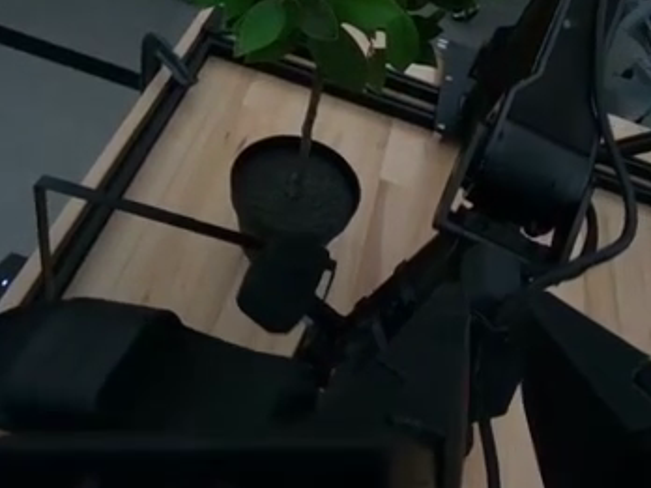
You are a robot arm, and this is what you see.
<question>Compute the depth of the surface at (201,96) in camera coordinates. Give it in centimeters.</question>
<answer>76.2 centimeters.</answer>
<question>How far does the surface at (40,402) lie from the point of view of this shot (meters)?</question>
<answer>0.431 meters.</answer>
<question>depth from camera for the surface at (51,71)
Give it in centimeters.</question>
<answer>194.1 centimeters.</answer>
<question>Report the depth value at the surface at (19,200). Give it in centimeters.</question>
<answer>165.8 centimeters.</answer>
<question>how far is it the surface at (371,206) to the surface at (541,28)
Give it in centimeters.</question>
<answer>38.5 centimeters.</answer>
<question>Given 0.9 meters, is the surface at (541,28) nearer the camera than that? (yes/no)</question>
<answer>Yes.</answer>
